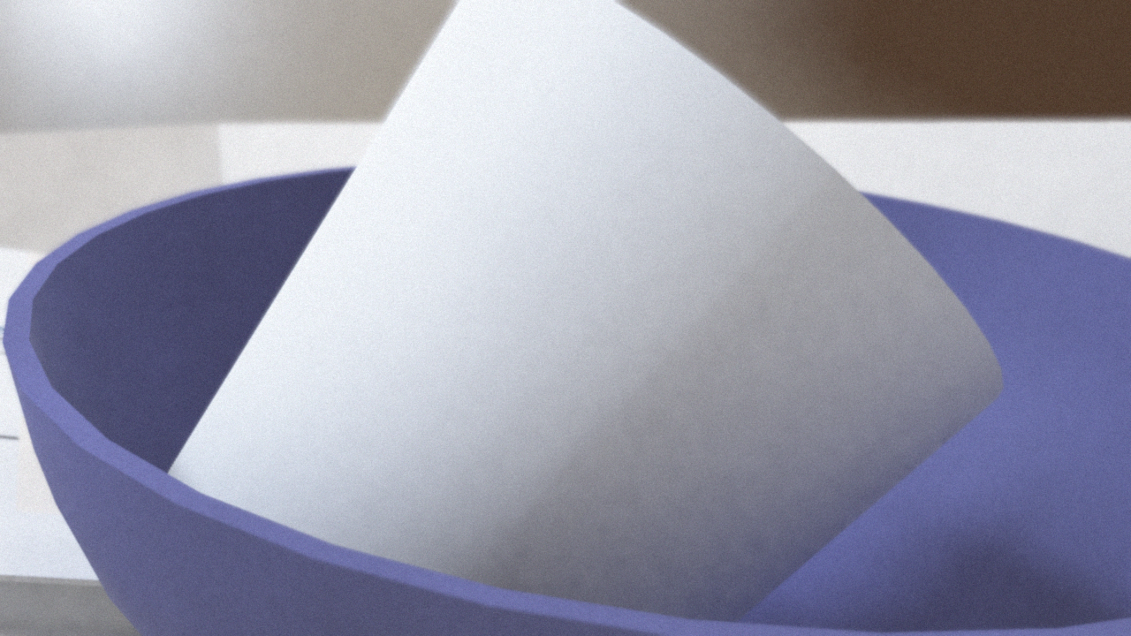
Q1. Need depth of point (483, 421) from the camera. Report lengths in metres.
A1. Around 0.14 metres.

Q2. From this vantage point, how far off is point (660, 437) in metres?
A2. Around 0.14 metres.

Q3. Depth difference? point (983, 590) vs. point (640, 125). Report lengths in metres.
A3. Around 0.09 metres.

